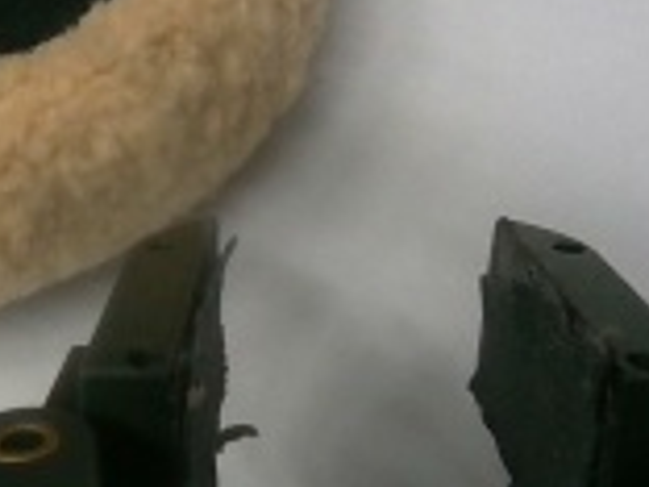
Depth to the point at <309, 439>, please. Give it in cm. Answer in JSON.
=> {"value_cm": 12.5}
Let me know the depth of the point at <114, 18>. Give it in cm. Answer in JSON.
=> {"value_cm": 12.5}
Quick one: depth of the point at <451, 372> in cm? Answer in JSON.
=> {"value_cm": 12.7}
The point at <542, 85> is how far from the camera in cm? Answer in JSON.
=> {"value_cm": 14.9}
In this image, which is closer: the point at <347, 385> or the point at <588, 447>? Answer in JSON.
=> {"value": "point at <588, 447>"}
